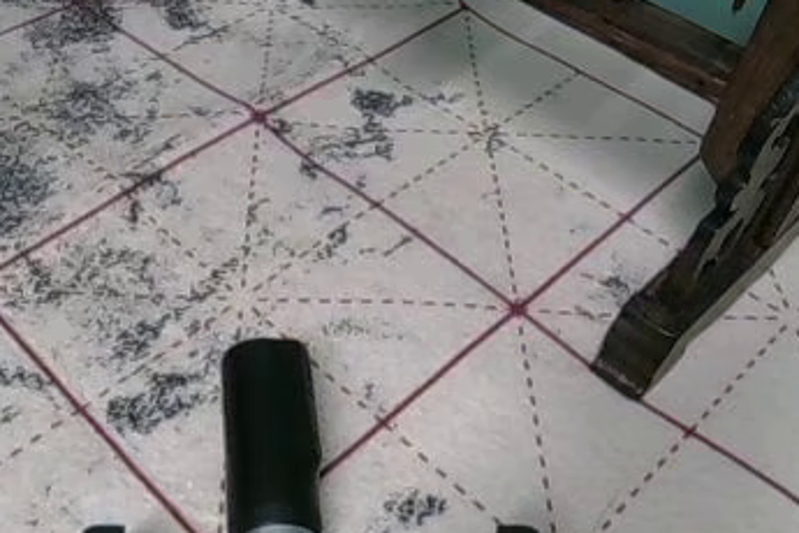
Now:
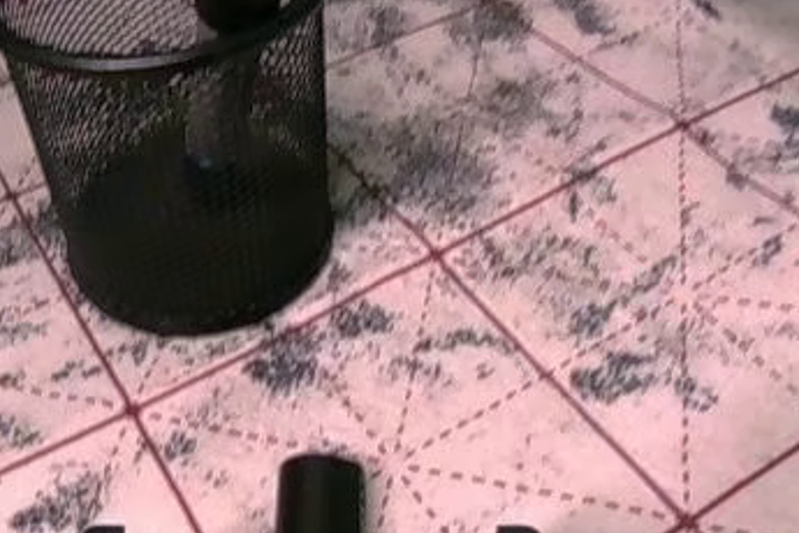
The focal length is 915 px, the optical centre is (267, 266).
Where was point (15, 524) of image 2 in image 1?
out of view
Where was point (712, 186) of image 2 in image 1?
[283, 179]
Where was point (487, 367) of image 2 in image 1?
[13, 409]
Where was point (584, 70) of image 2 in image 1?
[167, 67]
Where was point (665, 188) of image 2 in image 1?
[234, 186]
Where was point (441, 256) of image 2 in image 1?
out of view
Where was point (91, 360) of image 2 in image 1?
out of view
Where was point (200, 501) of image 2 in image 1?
out of view
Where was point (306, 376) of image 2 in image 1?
out of view
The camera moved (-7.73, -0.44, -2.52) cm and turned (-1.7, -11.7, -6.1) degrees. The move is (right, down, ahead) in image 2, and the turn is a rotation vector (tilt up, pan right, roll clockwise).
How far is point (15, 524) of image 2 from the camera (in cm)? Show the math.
Same point in image 1: out of view, so can't triangulate
Depth by eye ≈ 22.6 cm
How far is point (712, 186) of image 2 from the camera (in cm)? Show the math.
Same point in image 1: (283, 179)
Lens distortion: small
Corrected for the turn = (283, 179) rotated by (1.7, 11.7, 6.1) degrees = (484, 161)
Parallax in x = 484 - 712 = -228 px
Pixels from centre = 484 - 267 = 217 px
Depth = (focal length × move right - pixels from centre × move ahead) / parallax = (915 × (-7.73) - 217 × (-2.52)) / (-228) = (-7072.95 - (-546.84)) / (-228) = -6526.11 / (-228) = 28.6 cm
